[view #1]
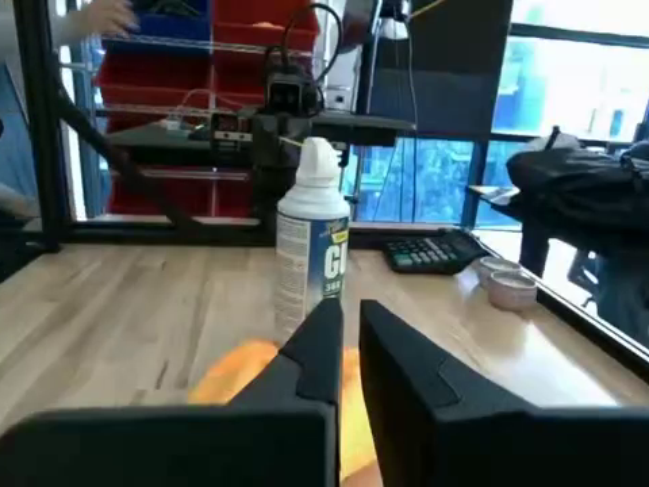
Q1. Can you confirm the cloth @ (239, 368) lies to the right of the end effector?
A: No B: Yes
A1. A

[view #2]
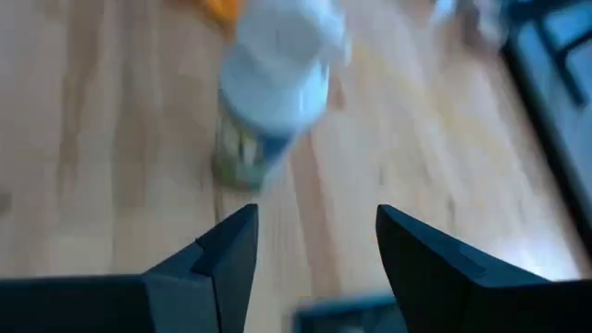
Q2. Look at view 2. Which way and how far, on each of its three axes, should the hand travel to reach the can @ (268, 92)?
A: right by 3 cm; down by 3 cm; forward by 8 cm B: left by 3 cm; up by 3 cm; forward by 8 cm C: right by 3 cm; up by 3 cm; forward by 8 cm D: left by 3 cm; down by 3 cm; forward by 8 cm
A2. B

